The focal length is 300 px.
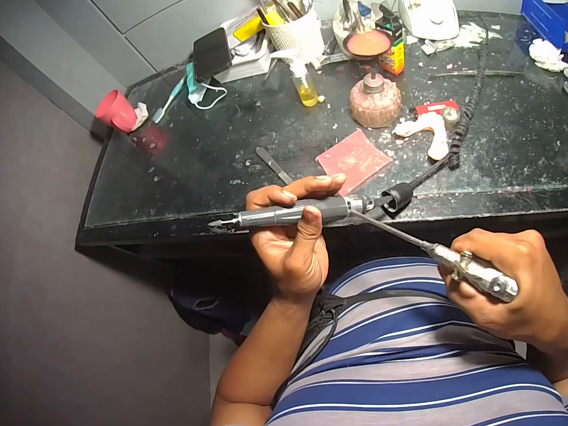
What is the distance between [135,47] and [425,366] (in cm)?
89.4

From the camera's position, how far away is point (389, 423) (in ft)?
0.619

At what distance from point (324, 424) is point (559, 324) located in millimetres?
224

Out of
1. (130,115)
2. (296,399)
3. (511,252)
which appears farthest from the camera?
(130,115)

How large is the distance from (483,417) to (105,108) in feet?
2.646

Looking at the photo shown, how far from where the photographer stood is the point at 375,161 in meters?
0.394

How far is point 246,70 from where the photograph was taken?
0.533 m

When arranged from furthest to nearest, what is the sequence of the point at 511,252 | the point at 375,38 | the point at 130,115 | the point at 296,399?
the point at 130,115
the point at 375,38
the point at 296,399
the point at 511,252

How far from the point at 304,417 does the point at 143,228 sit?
43.0 cm

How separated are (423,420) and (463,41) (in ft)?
1.998

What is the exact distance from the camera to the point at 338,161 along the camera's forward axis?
0.412m

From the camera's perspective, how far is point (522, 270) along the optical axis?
160 mm

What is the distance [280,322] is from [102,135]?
0.720m

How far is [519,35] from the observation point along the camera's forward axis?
385 millimetres

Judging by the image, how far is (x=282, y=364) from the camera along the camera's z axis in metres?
0.353

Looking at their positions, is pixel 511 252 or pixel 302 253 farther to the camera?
pixel 302 253

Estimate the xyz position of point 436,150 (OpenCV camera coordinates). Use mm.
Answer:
(206, -87, 357)

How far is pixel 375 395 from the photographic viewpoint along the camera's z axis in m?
0.224

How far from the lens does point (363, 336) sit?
0.315 metres

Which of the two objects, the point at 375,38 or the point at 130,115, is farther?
the point at 130,115

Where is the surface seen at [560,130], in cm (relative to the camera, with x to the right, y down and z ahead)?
(44.0, -13.9, 30.2)

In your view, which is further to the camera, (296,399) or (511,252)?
(296,399)

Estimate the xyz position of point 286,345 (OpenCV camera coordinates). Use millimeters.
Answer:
(1, 168, 348)
